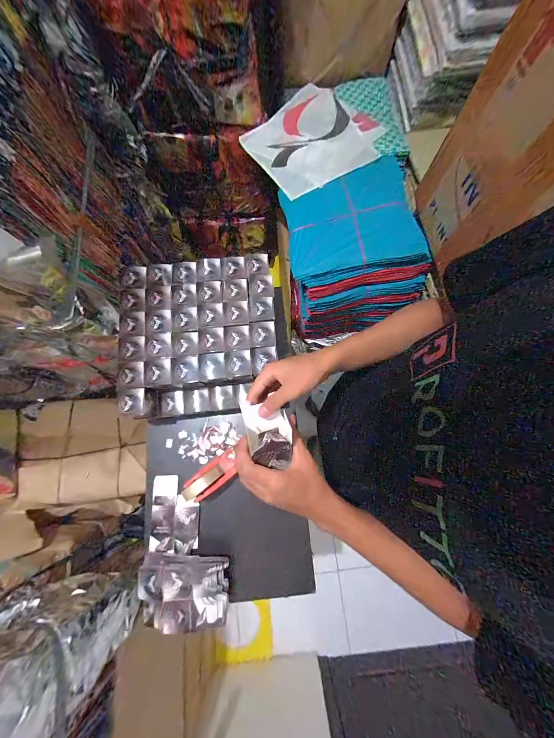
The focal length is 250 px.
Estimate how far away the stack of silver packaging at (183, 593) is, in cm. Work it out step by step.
Edges: (137, 593), (228, 593)
Real size ≈ 19.8 cm
Size in the image = 228 - 137 = 91 px
Depth = focal length × real size / size in the image = 250 × 19.8 / 91 = 54.4 cm
